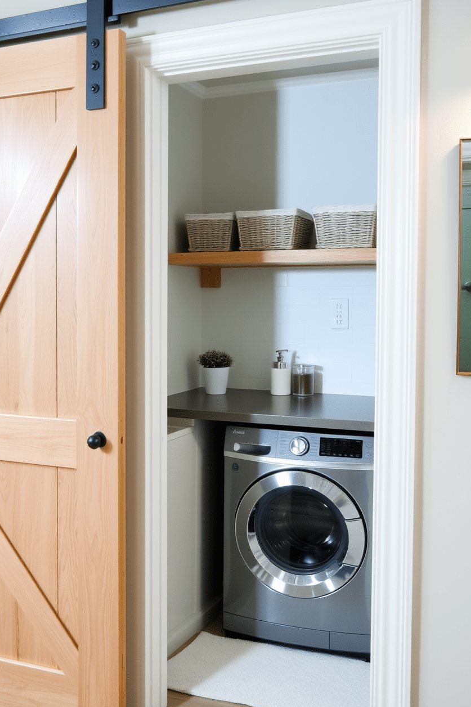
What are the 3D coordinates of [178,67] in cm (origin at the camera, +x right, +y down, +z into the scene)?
(-18, -87, 202)

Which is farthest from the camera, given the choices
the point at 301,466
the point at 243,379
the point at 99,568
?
the point at 243,379

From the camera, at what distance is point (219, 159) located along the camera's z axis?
3.39m

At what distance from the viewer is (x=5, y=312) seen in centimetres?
216

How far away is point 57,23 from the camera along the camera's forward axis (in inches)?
82.1

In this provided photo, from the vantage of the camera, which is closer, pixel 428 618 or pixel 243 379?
pixel 428 618

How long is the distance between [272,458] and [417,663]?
40.5 inches

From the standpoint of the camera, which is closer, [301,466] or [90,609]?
[90,609]

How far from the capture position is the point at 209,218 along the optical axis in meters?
2.97

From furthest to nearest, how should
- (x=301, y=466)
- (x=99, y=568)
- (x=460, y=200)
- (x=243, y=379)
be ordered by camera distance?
(x=243, y=379) > (x=301, y=466) > (x=99, y=568) > (x=460, y=200)

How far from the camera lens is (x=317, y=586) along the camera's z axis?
2.64 metres

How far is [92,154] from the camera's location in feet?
6.52

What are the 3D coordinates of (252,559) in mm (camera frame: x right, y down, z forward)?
(72, 856, 2746)

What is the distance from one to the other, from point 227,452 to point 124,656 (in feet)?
3.05

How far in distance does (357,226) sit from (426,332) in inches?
39.9

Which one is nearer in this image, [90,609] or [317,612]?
[90,609]

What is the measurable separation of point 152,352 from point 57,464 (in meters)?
0.46

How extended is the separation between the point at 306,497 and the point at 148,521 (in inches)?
31.2

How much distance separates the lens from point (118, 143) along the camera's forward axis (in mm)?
1955

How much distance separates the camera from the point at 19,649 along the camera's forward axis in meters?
2.18

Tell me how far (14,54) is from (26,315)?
32.5 inches

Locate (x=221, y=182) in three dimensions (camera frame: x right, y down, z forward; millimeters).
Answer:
(-72, -876, 3389)

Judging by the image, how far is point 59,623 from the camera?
2.11 meters
